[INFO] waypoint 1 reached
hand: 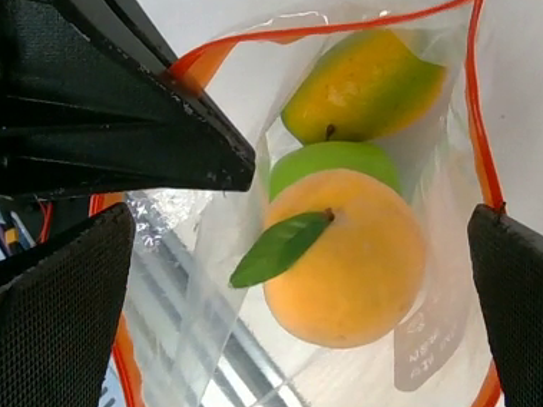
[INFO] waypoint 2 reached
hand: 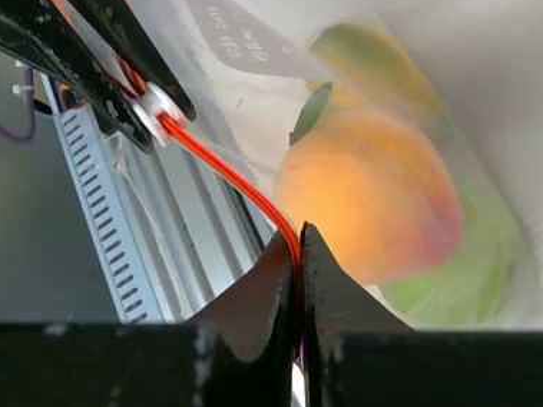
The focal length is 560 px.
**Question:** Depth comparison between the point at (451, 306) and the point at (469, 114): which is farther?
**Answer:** the point at (469, 114)

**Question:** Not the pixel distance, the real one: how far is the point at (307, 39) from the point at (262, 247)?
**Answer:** 15.6 cm

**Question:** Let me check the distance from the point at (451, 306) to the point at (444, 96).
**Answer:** 14.3 cm

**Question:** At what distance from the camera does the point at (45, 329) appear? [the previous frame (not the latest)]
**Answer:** 10.6 cm

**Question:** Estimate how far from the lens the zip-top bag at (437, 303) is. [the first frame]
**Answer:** 36.0 cm

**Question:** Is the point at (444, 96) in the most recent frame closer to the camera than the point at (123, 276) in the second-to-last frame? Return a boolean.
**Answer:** false

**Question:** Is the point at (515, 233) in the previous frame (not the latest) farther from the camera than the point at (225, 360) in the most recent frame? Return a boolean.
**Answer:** true

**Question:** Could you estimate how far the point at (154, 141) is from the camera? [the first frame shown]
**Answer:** 16.5 cm

